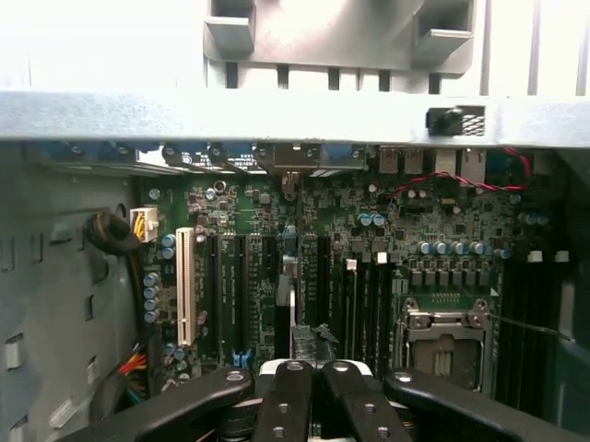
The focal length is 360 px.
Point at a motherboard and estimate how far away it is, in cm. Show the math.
Position in the image: (382, 257)
Endpoints: (144, 266), (502, 271)
Size in pixels = √((502 - 144)² + (271 - 266)²) = 358 px
Actual size ≈ 27.4 cm
Distance = focal length × actual size / size in pixels = 360 × 27.4 / 358 = 27.6 cm
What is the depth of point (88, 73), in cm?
27.2
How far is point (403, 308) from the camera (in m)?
0.277
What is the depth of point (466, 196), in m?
0.272
